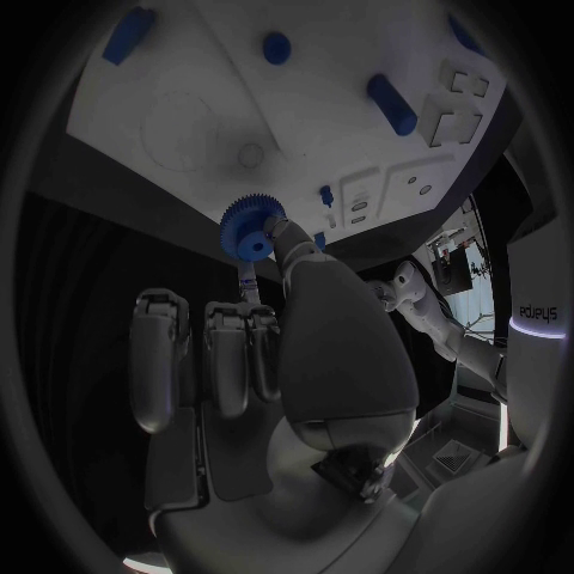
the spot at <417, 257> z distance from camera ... 112.1 cm
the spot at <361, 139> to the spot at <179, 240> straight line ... 26.6 cm
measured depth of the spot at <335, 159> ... 14.4 cm
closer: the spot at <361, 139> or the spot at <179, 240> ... The spot at <361, 139>
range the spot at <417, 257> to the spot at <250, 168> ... 157.4 cm
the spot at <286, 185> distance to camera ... 17.0 cm
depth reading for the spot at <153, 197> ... 13.1 cm
